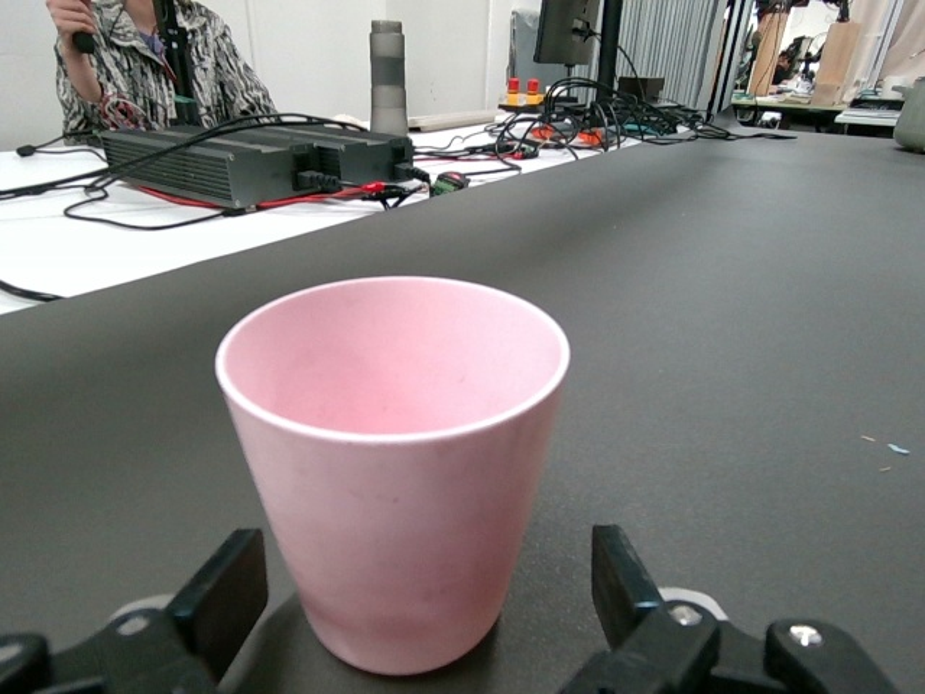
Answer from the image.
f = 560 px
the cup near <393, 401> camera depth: 16 centimeters.
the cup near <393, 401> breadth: 6 centimeters.
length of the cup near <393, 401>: 10 centimeters.
